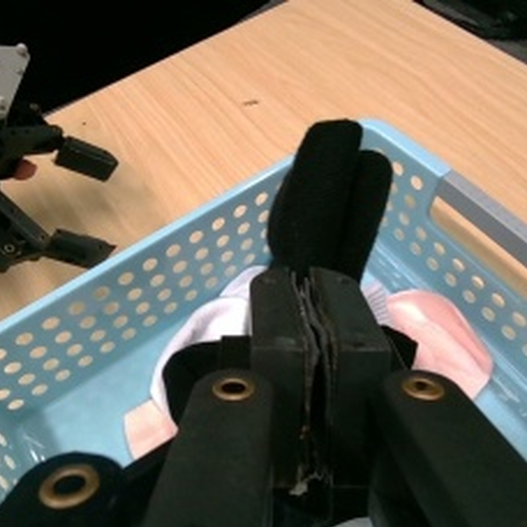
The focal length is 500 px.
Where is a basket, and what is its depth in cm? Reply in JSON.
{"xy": [24, 398], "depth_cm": 28.8}
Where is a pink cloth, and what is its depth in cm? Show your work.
Location: (424, 315)
Edge pixels: (402, 292), (477, 395)
Span in pixels = sqrt((477 - 402)**2 + (395 - 292)**2) = 127 px
Actual span ~ 7.3 cm
Depth = focal length * actual span / span in pixels = 500 * 7.3 / 127 = 28.7 cm
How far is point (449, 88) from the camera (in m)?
0.438
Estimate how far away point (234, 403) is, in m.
0.068
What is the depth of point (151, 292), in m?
0.292
